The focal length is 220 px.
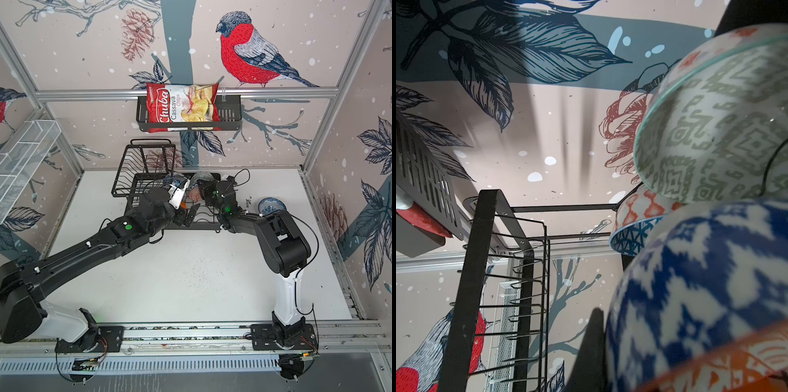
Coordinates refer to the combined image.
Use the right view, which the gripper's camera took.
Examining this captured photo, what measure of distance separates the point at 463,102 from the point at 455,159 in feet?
0.42

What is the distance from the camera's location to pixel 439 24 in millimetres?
254

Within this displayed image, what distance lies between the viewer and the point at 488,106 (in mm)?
338

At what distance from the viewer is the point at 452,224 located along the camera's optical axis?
318 millimetres

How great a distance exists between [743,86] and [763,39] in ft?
0.22

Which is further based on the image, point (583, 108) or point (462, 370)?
point (583, 108)

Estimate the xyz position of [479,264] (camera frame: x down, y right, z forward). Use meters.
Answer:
(0.053, -0.093, 0.193)

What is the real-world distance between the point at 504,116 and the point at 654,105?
0.31 meters

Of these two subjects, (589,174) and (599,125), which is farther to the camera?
(589,174)

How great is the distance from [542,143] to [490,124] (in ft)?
0.28

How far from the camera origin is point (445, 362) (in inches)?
6.30

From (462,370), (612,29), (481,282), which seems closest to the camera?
(462,370)

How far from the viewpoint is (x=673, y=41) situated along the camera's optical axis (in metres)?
0.26

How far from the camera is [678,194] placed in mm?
169

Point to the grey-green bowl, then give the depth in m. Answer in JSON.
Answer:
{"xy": [756, 111], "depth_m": 0.146}

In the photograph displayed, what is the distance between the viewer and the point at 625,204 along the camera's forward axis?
0.703 feet

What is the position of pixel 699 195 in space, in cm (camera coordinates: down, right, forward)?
(0.0, 8.7, 17.0)

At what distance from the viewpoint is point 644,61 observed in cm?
28.3
